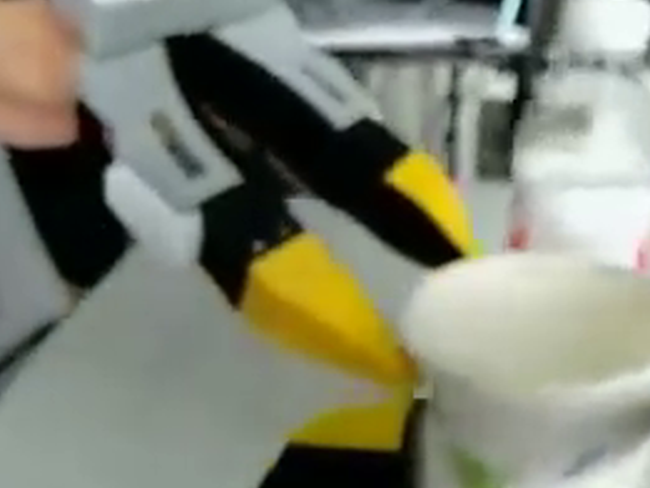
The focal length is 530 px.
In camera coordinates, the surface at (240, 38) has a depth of 17.1 centimeters.
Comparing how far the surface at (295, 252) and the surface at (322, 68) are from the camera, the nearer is the surface at (295, 252).
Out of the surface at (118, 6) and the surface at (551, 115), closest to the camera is the surface at (118, 6).
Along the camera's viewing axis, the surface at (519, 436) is 10.0 centimeters out.
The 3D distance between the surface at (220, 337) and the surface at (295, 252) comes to 17.4 centimeters.
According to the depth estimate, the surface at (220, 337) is 29.1 centimeters from the camera.
